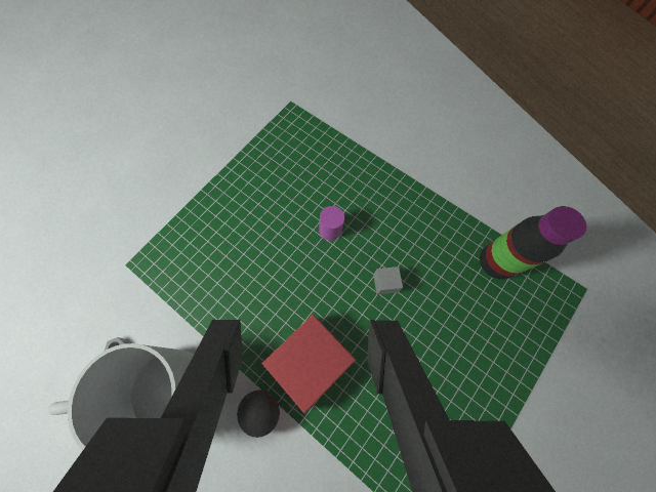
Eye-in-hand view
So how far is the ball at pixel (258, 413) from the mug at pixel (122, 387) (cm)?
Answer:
13.7 cm
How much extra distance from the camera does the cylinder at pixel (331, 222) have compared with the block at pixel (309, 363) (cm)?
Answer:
5.0 cm
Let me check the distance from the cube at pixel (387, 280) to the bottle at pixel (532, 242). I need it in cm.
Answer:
13.2 cm
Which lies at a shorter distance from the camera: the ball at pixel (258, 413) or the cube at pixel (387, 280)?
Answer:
the ball
